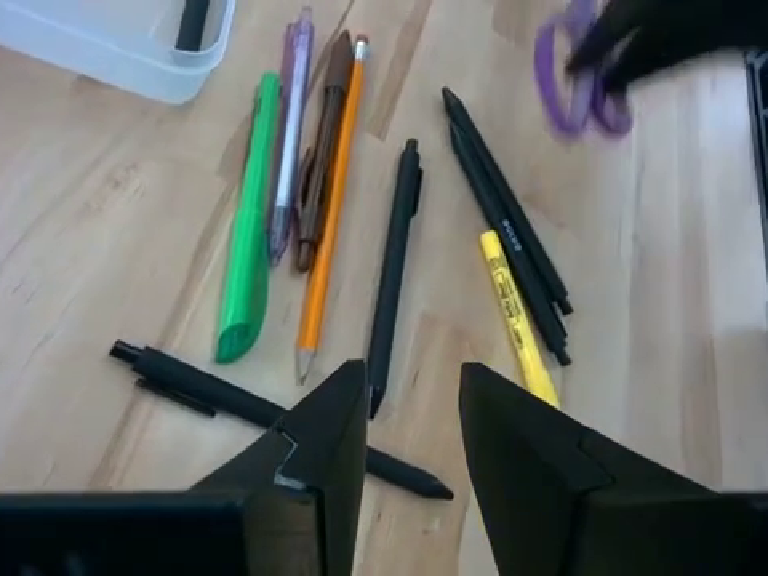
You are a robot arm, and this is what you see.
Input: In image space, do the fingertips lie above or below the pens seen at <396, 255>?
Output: below
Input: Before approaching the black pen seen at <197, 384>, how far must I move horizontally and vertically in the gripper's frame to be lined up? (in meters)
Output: left 0.079 meters, then down 0.049 meters
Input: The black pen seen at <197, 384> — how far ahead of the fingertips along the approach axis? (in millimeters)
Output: 87 millimeters
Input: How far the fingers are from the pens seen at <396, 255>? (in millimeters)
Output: 162 millimeters
